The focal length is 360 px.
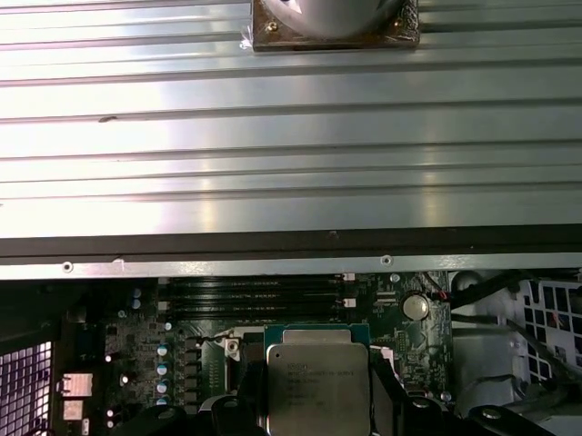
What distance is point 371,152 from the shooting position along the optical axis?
1.102ft

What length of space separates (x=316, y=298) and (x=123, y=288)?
163mm

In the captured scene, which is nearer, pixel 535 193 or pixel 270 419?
pixel 270 419

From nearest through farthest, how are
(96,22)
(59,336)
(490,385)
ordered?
1. (59,336)
2. (490,385)
3. (96,22)

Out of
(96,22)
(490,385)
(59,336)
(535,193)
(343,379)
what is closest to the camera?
(343,379)

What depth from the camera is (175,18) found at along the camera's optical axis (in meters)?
0.358

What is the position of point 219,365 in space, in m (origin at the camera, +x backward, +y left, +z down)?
(-0.292, 0.057, 0.116)

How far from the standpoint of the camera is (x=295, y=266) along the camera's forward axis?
6.01 inches

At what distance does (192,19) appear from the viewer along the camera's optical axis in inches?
14.04

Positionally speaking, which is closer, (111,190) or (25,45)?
(111,190)

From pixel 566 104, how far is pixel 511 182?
91 mm

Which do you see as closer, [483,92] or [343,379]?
[343,379]

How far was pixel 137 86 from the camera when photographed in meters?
0.351

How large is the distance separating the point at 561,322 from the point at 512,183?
0.428 feet

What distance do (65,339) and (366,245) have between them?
0.828 ft

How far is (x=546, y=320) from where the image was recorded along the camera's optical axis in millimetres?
270

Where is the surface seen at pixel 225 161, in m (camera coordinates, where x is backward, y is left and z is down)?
(-0.340, 0.061, -0.059)

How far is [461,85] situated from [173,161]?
0.283 m

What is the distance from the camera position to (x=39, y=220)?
0.341 meters

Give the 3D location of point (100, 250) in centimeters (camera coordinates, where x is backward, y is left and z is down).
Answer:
(-15.5, 8.2, 1.2)

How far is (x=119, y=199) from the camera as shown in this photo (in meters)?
0.340

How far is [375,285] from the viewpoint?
29.7 cm

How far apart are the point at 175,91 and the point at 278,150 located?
0.386 ft
